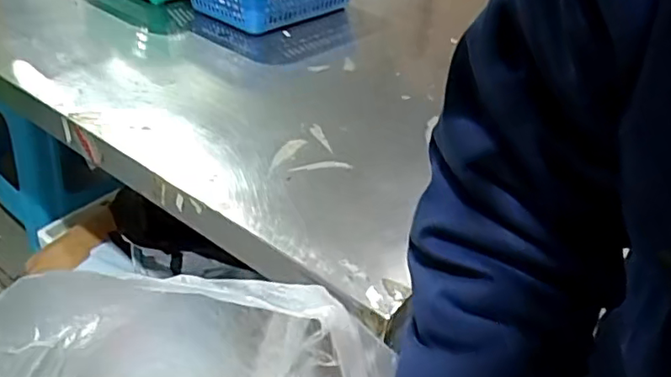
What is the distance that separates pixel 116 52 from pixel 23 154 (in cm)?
59.3

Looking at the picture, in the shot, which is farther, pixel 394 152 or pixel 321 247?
pixel 394 152

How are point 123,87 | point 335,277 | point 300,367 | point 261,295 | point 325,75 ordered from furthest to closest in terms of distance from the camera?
point 325,75 → point 123,87 → point 335,277 → point 300,367 → point 261,295

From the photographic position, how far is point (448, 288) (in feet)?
1.165

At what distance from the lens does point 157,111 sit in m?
0.683

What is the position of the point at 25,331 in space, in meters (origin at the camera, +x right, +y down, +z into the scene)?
(-0.228, 0.105, 0.429)

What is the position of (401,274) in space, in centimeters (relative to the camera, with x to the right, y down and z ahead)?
(5.9, 7.7, 52.3)

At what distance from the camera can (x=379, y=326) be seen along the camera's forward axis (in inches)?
19.70

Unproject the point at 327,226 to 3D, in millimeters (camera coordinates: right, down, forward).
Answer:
(-7, 37, 573)

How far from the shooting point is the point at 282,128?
70.9cm

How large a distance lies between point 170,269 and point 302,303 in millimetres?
658

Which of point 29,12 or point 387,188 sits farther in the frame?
point 29,12

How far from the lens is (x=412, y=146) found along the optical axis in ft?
2.251

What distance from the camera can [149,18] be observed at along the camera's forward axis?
0.898 meters

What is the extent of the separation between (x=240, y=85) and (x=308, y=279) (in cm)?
35.6

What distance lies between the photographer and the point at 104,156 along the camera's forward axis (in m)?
0.656

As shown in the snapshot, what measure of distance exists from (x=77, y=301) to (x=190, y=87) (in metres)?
0.386

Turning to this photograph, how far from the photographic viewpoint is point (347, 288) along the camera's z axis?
51.3cm

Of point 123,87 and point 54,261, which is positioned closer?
point 123,87

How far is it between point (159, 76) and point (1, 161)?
0.782m

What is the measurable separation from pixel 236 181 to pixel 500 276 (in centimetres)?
32.7

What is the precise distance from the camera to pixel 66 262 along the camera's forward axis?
1.070 meters

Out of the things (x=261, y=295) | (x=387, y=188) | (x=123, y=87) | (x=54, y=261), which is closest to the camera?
(x=261, y=295)
